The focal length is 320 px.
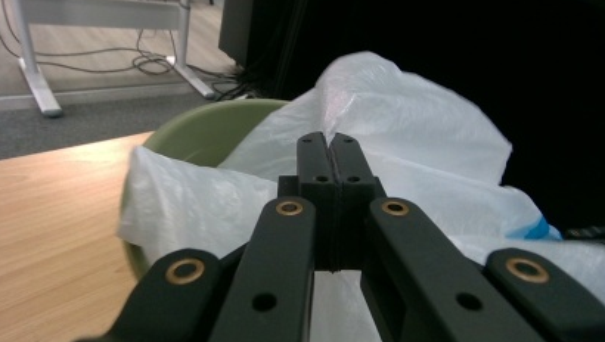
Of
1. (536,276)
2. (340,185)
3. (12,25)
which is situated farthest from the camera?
(12,25)

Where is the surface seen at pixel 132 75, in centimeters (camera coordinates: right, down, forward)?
(-96.8, -54.2, 180.6)

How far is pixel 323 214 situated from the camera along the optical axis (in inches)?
3.38

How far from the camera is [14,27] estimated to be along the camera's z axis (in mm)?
1768

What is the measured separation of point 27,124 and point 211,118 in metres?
1.501

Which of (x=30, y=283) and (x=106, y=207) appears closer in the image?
(x=30, y=283)

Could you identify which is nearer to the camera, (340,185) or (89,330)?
(340,185)

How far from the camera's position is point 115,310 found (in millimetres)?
288

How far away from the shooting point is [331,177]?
89 mm

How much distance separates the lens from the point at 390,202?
0.077 meters

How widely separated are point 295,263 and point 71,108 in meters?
1.768

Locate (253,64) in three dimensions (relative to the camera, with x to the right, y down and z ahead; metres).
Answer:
(-0.294, -0.640, 1.902)

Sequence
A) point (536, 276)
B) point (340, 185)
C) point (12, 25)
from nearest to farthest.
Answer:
point (536, 276), point (340, 185), point (12, 25)

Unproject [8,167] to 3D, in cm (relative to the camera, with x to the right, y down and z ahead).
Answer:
(-34.3, -0.4, 37.1)

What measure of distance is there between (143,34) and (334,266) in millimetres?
2646

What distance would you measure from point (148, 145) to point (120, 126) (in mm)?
1494

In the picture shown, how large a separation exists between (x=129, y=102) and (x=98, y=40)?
2.429 feet

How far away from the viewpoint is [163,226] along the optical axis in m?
0.128

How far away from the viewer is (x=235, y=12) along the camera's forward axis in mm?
1874

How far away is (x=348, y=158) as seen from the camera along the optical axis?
101 millimetres

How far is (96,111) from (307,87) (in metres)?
1.035

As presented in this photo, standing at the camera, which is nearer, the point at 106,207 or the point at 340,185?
the point at 340,185

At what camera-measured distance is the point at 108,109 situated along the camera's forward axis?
1515 millimetres
